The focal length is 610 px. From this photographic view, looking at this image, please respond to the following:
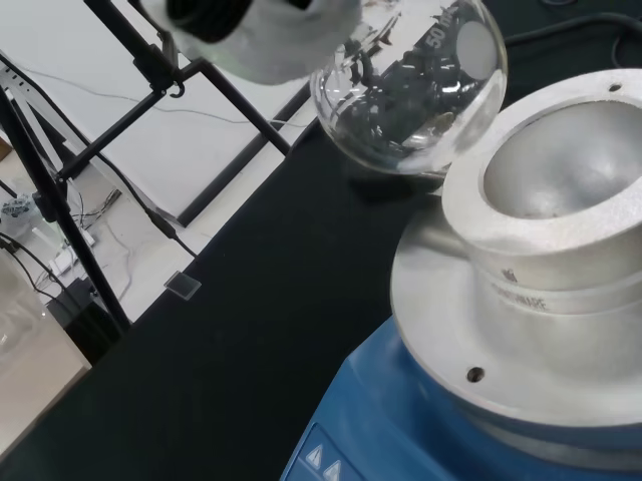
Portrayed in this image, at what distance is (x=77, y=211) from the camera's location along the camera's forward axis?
278.0cm

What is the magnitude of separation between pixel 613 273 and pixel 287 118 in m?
2.30

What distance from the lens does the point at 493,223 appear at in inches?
7.01

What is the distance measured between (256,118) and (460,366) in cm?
84.2

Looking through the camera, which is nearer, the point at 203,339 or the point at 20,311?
the point at 203,339

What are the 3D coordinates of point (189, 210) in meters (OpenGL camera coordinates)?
(-0.513, 0.117, -2.331)

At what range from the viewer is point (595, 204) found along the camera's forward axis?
0.552 ft

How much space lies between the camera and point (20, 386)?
0.55 metres

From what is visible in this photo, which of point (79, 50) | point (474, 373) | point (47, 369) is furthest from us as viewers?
point (79, 50)

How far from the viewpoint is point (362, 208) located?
441mm

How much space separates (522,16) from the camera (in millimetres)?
503

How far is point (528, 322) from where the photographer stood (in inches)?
7.17

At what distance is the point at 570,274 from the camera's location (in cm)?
16.5

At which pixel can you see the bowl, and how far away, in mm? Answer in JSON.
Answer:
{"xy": [546, 189], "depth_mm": 186}

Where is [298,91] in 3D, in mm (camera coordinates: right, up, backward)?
(-99, 586, -2388)

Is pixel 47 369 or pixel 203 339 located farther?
pixel 47 369

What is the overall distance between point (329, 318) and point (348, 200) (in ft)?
0.37

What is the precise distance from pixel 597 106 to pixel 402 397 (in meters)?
0.12
